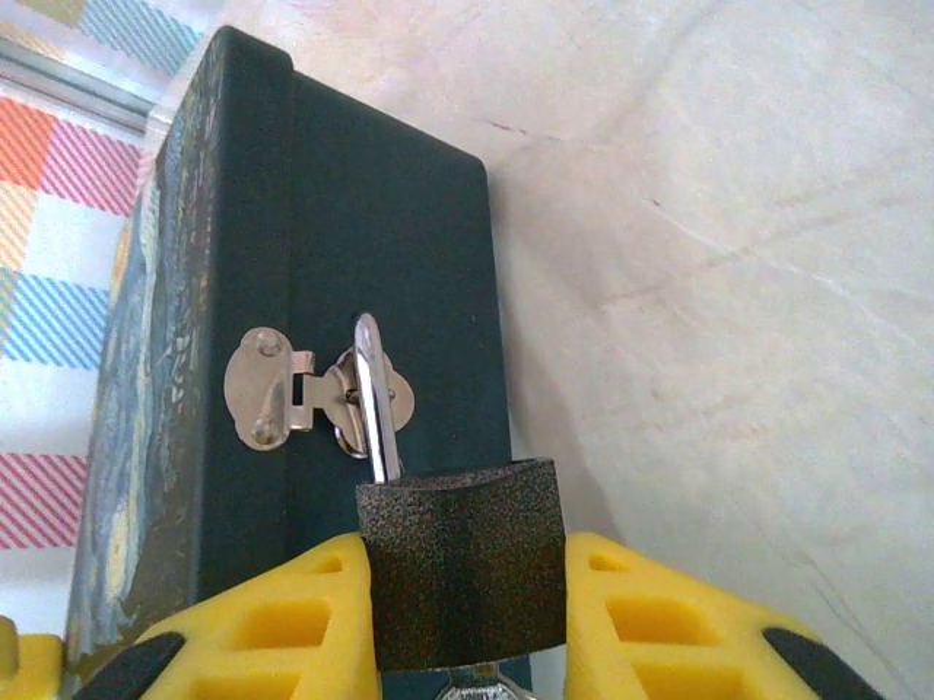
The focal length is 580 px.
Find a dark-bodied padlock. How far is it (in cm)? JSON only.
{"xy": [464, 546], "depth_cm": 8.3}
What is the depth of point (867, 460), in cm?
9.7
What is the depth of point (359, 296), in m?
0.126
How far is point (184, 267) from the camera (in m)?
0.120
